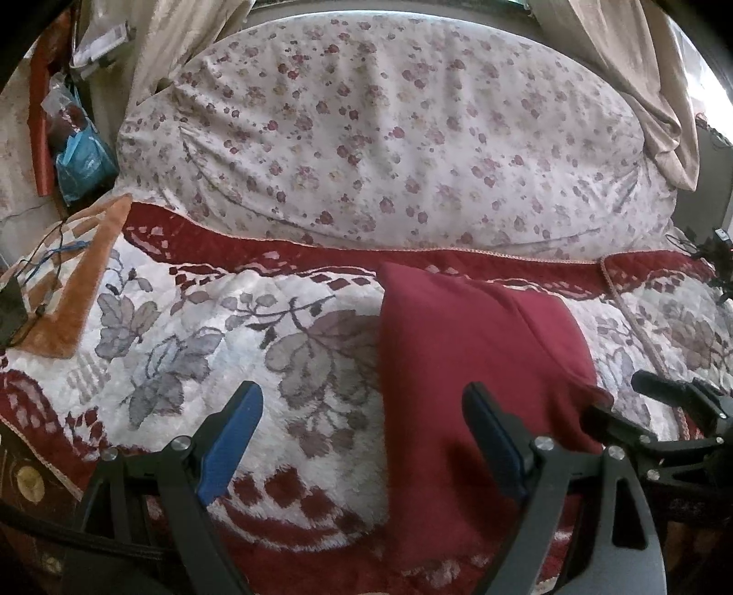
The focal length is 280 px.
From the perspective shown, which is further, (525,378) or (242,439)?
(525,378)

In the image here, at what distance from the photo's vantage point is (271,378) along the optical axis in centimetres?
25.3

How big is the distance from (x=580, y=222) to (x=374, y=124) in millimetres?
476

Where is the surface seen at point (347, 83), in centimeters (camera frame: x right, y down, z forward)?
(-2.9, -43.7, 42.1)

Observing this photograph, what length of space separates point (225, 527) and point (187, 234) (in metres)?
0.499

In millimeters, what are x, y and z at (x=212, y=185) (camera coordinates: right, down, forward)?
(-308, -250, 480)

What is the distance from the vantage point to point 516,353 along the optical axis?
19.8cm

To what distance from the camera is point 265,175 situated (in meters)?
0.477

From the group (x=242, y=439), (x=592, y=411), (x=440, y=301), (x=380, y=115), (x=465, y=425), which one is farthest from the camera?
(x=380, y=115)

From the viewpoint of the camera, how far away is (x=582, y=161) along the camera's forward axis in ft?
1.472

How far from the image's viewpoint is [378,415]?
22.8 cm

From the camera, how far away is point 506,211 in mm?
467

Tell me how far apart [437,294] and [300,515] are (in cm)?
22.0

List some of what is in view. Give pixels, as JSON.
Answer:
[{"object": "orange-trimmed cloth", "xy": [82, 293]}]

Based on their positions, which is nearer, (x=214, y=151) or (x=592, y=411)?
(x=592, y=411)

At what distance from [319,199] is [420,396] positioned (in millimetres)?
419

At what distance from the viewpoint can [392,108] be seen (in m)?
0.434

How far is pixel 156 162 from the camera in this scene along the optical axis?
48.0 cm
